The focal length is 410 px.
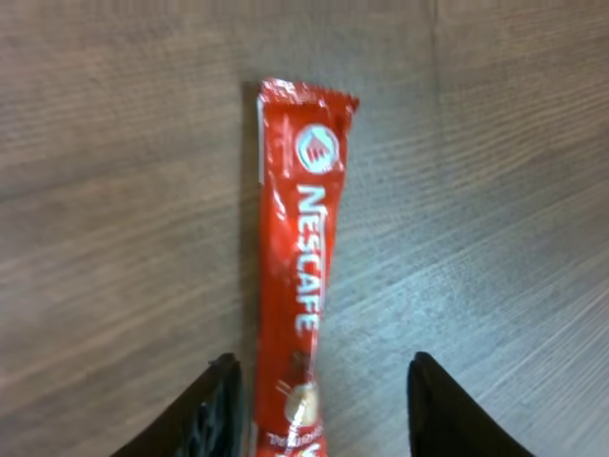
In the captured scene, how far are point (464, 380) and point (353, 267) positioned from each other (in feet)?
0.34

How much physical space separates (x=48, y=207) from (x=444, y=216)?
0.14 meters

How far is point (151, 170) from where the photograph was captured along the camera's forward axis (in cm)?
11.8

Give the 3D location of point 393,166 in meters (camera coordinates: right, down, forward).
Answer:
(0.035, -0.024, 0.159)

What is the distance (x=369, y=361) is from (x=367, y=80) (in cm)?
11.3

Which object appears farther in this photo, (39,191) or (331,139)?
(331,139)

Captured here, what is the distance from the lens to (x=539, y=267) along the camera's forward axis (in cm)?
22.4

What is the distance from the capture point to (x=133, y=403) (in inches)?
5.06

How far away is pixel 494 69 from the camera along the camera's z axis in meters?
0.17

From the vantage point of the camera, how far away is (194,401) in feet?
0.23

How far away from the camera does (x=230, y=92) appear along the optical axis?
0.12m

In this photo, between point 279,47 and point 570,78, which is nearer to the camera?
point 279,47

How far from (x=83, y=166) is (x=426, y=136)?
0.12 m

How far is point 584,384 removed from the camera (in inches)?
11.17

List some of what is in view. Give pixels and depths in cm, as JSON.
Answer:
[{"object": "red coffee sachet", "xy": [306, 216], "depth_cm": 12.8}, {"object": "table", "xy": [558, 191], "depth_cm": 21.8}]

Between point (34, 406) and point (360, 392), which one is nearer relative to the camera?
point (34, 406)

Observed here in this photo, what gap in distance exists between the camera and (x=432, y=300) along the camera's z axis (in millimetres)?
185

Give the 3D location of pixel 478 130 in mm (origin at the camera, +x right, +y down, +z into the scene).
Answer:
(78, -44, 178)
